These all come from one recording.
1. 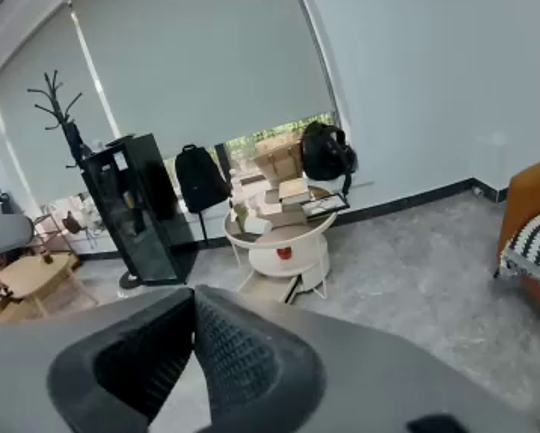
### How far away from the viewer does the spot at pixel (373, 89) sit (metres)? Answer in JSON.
{"answer_m": 1.43}

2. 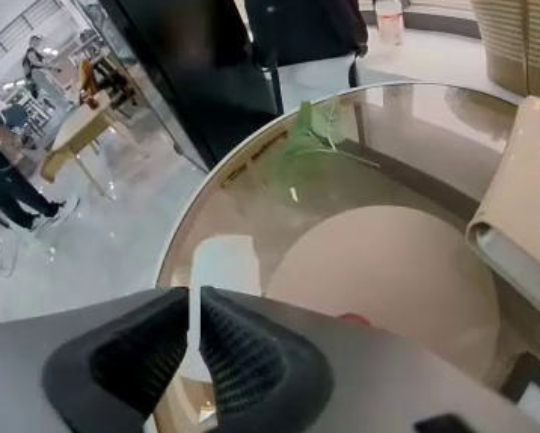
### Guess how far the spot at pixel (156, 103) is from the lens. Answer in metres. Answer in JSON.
{"answer_m": 0.80}

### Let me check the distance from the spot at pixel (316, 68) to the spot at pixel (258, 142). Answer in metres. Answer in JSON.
{"answer_m": 0.49}

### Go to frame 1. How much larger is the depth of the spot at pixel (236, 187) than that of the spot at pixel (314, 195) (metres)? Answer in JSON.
{"answer_m": 0.49}

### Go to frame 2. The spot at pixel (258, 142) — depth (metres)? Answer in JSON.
{"answer_m": 0.39}

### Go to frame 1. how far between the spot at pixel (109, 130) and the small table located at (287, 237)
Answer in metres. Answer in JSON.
{"answer_m": 1.91}

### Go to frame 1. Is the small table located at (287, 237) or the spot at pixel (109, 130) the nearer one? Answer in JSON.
{"answer": "small table located at (287, 237)"}

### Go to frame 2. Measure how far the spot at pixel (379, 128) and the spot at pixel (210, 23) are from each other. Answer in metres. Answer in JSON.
{"answer_m": 0.68}

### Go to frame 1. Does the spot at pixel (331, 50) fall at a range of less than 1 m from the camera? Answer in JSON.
{"answer": false}

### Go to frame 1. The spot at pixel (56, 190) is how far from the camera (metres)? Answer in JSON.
{"answer_m": 2.00}

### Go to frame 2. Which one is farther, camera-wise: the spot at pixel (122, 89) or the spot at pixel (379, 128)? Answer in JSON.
{"answer": "spot at pixel (122, 89)"}

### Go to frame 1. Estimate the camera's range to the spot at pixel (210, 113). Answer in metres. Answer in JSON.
{"answer_m": 1.69}

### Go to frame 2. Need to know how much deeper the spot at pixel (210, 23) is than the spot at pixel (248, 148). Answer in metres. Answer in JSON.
{"answer_m": 0.22}

